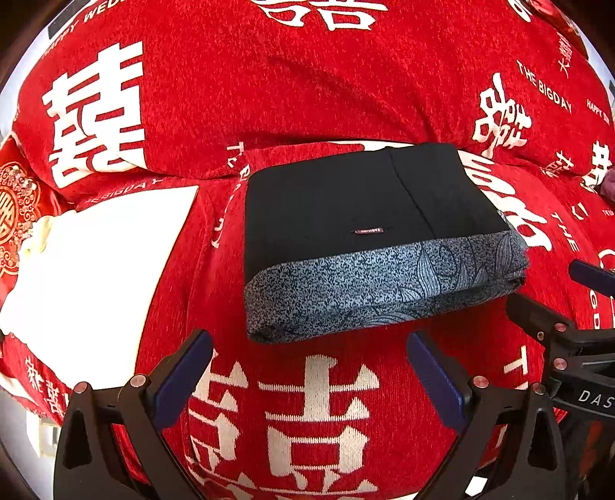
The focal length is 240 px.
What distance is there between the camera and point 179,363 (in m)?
0.077

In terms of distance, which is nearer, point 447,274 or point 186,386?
point 186,386

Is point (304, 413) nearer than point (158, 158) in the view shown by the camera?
Yes

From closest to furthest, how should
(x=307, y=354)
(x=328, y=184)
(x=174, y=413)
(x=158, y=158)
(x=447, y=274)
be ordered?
(x=174, y=413)
(x=447, y=274)
(x=307, y=354)
(x=328, y=184)
(x=158, y=158)

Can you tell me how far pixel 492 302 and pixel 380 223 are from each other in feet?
0.499

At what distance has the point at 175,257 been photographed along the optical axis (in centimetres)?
27.4

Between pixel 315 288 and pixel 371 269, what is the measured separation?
1.58 inches

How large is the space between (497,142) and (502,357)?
0.456 m

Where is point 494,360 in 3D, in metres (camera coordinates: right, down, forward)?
(0.177, 0.094, 0.161)

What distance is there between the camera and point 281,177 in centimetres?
24.5

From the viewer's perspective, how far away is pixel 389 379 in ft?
0.554

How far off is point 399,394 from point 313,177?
21.9cm

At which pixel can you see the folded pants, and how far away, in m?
(369,231), 0.179 m

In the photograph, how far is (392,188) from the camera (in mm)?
209

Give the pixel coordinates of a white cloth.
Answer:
[96,277]

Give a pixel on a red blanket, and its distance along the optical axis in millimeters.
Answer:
[308,96], 316 millimeters

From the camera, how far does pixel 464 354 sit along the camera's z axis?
171 millimetres

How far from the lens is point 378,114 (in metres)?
0.335

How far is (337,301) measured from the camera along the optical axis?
5.81 inches

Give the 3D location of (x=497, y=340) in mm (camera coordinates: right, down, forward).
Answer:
(187, 77, 171)
